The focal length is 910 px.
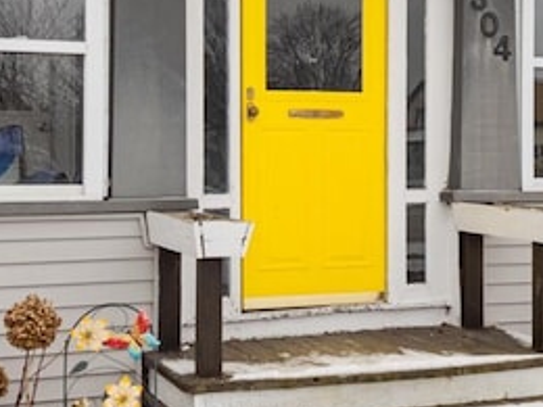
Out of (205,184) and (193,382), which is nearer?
(193,382)

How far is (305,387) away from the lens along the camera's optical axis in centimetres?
379

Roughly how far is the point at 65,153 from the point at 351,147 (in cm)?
144

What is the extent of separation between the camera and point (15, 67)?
4.11 meters

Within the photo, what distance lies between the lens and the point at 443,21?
482 centimetres

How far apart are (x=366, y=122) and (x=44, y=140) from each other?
1625 millimetres

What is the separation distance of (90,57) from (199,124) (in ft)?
2.00

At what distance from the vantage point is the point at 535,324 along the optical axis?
434 centimetres

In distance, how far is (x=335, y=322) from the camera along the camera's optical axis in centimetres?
466

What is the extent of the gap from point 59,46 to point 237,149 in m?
0.98

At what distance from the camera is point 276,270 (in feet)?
15.0

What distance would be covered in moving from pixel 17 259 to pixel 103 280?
1.32 ft

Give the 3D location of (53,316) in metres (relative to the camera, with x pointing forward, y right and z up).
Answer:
(3.67, -0.88, -0.45)

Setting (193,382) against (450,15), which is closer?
(193,382)

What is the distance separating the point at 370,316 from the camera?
186 inches

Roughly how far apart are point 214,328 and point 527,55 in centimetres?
245

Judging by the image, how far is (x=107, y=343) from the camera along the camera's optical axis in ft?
12.0

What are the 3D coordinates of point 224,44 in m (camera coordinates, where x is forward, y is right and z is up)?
(4.44, -0.23, 0.78)

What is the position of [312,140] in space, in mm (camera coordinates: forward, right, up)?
(4597, 202, 317)

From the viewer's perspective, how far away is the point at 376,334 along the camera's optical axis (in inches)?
181

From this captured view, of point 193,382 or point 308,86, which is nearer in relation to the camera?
point 193,382
